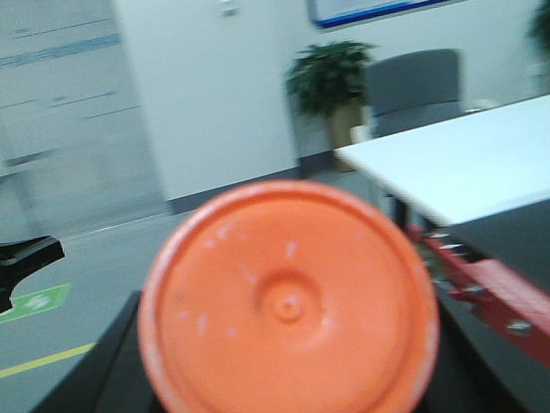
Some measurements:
Need to know if point column 261, row 308 is further from the camera than point column 510, row 297. Reply YES or NO.
=> NO
Which lies at the greater depth: point column 377, row 80 or point column 327, row 312? Answer in a sentence.
=> I'd go with point column 377, row 80.
Give me the range from the camera to point column 97, row 405. In centimetres, please. Answer in a sentence.
=> Point column 97, row 405 sits about 8.1 centimetres away.
Quick one: depth of point column 60, row 334 (centimetres)? Tell me briefly.
=> 222.1 centimetres, roughly.
is point column 415, row 76 further away than 300 centimetres from cam
Reply YES or NO.
=> NO
